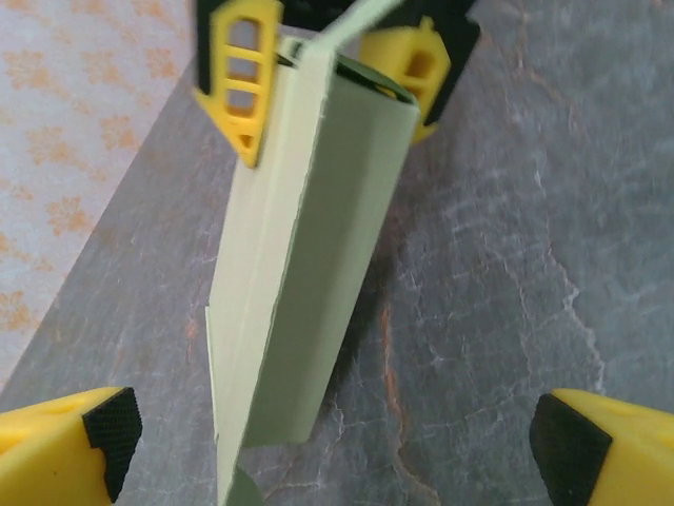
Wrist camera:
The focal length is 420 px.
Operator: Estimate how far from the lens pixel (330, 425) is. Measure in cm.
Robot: 20.2 centimetres
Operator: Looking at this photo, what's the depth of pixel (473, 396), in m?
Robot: 0.168 metres
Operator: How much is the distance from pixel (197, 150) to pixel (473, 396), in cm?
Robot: 42.0 centimetres
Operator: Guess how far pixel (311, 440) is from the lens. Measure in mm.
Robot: 204 millimetres
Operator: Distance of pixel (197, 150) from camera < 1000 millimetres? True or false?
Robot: true
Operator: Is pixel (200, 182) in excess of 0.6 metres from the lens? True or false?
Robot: false
